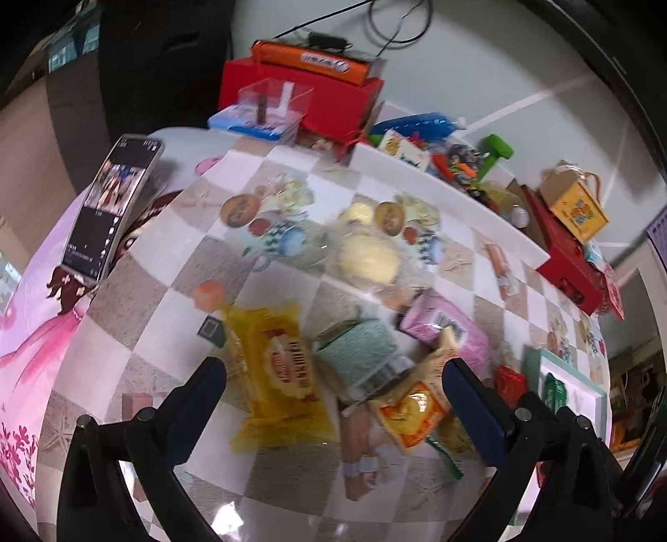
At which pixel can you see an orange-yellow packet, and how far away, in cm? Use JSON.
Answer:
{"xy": [417, 413], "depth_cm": 16.8}

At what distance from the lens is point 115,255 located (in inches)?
7.24

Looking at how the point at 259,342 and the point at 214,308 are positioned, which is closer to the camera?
the point at 259,342

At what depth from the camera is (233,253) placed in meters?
0.227

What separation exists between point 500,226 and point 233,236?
1.294ft

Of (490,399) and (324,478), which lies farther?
(324,478)

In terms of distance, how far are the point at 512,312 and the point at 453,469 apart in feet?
0.751

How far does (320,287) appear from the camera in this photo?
0.772 feet

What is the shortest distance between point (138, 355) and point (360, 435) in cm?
18.9

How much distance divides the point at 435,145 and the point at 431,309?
1.496 ft

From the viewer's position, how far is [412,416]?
167 mm

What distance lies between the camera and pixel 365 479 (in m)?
0.160

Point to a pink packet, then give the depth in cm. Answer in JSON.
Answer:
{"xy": [474, 347], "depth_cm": 20.8}

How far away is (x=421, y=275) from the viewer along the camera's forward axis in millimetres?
278

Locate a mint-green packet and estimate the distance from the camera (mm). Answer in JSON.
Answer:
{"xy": [359, 350], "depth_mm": 186}

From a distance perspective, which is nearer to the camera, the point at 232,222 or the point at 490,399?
the point at 490,399

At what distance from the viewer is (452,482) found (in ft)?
0.551

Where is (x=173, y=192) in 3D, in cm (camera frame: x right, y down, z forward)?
(-18.7, -11.0, 24.4)

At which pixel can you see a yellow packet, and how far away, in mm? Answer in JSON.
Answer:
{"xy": [279, 375], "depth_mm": 142}

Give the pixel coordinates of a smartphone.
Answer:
[109, 209]

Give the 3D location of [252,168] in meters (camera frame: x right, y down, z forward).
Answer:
(-0.099, -0.146, 0.282)

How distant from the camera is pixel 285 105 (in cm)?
38.8
